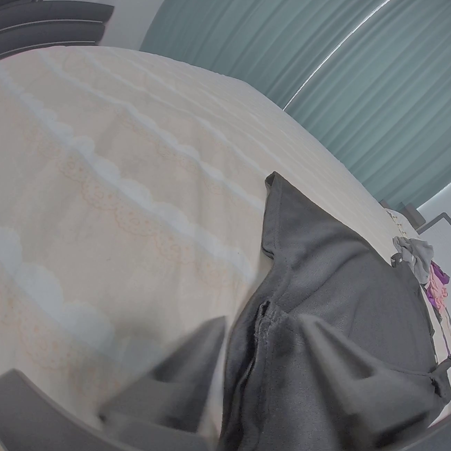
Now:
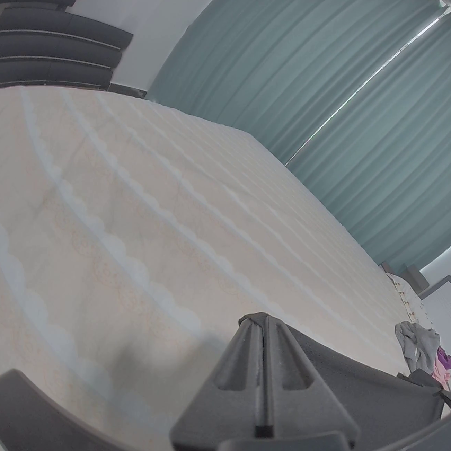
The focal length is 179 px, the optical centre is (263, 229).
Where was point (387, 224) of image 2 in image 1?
[383, 163]
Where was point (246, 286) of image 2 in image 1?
[279, 159]
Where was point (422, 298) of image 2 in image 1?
[419, 232]
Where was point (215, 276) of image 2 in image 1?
[261, 149]
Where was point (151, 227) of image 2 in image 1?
[218, 119]
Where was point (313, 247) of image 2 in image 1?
[317, 161]
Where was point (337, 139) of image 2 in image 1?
[332, 82]
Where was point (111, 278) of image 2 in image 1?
[208, 133]
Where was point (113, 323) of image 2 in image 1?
[217, 150]
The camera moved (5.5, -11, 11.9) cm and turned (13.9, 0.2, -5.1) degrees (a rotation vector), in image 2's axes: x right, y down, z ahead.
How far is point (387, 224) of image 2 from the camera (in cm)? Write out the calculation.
Same point in image 1: (383, 163)
Lens distortion: too large to triangulate
Depth ≈ 145.9 cm
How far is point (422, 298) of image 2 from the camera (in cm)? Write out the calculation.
Same point in image 1: (419, 232)
Lens distortion: too large to triangulate
Depth ≈ 128.4 cm
